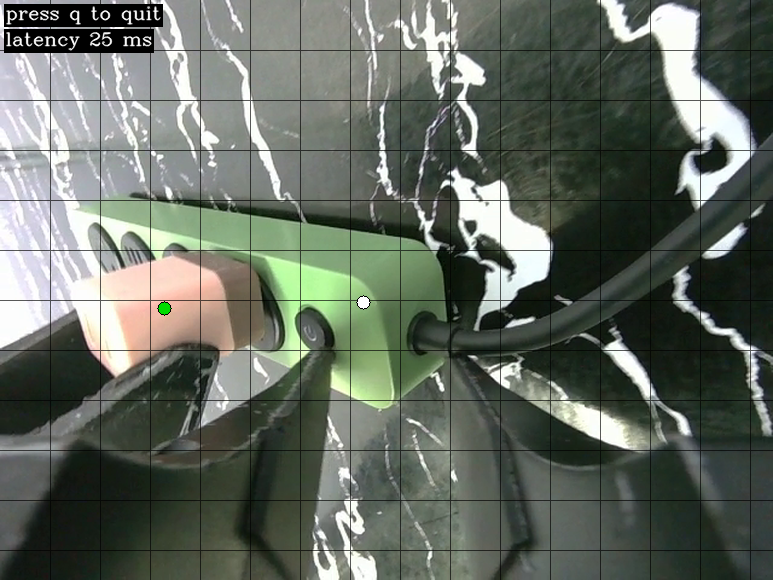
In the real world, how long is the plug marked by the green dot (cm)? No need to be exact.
5 centimetres
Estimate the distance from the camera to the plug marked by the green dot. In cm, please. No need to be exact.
13 centimetres
